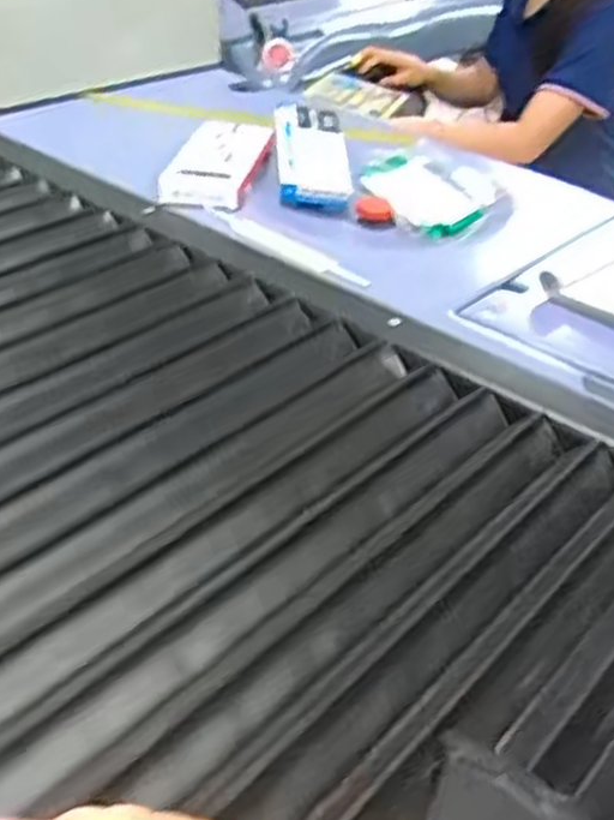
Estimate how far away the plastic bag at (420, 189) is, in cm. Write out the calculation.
Edges: (358, 179), (487, 210)
True size ≈ 13.3 cm
Size in pixels = √((487 - 358)² + (210 - 179)²) = 133 px
Focal length ≈ 930 px
Distance from the camera = focal length · true size / size in pixels = 930 · 13.3 / 133 = 93.0 cm
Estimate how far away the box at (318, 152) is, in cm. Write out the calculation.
Edges: (309, 105), (318, 211)
True size ≈ 10.6 cm
Size in pixels = √((318 - 309)² + (211 - 105)²) = 106 px
Distance from the camera = focal length · true size / size in pixels = 930 · 10.6 / 106 = 93.0 cm
